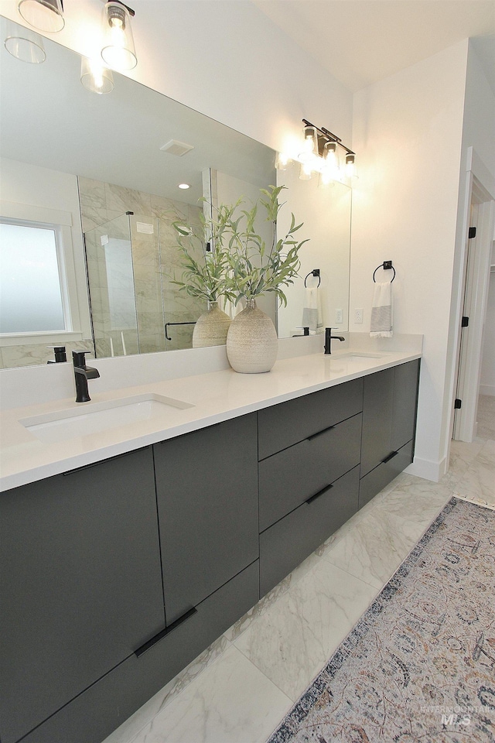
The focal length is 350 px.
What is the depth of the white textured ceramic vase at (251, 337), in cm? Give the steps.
Endpoints: (251, 300), (251, 374)
Actual size ≈ 34.5 cm
Apparent size = 374 − 300 = 74 px
Distance = focal length × actual size / apparent size = 350 × 34.5 / 74 = 163.2 cm
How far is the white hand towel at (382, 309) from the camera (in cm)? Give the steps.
Endpoints: (381, 282), (381, 337)
Actual size ≈ 37.3 cm
Apparent size = 337 − 282 = 55 px
Distance = focal length × actual size / apparent size = 350 × 37.3 / 55 = 237.4 cm
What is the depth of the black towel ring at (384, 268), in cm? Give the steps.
Endpoints: (391, 260), (391, 283)
Actual size ≈ 16.1 cm
Apparent size = 283 − 260 = 23 px
Distance = focal length × actual size / apparent size = 350 × 16.1 / 23 = 245.0 cm
